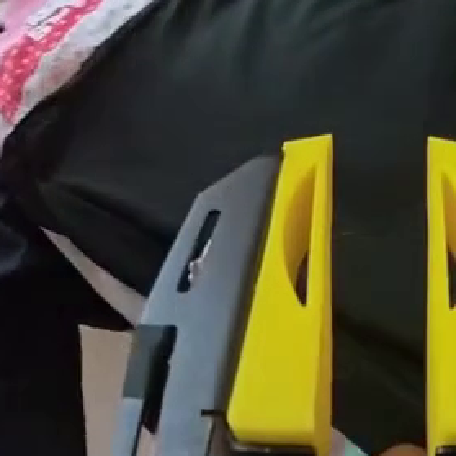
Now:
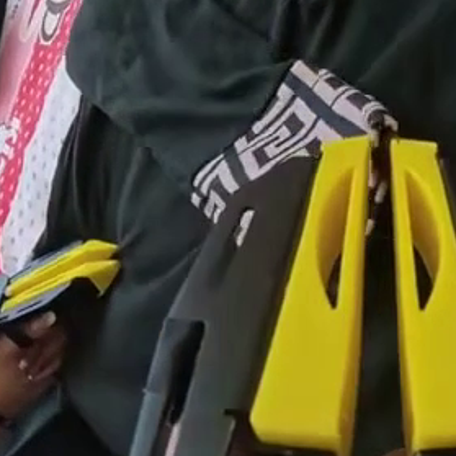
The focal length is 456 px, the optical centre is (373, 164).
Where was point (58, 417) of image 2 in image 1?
[8, 278]
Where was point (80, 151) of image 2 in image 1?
out of view
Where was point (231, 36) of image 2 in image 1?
out of view
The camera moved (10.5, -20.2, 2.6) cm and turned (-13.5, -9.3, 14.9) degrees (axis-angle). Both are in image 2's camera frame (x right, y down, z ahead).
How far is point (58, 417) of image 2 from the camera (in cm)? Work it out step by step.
Same point in image 1: (8, 278)
Lens distortion: too large to triangulate
Estimated depth ≈ 42.6 cm
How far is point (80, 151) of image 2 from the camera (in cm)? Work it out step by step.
Same point in image 1: out of view, so can't triangulate
Estimated depth ≈ 36.9 cm
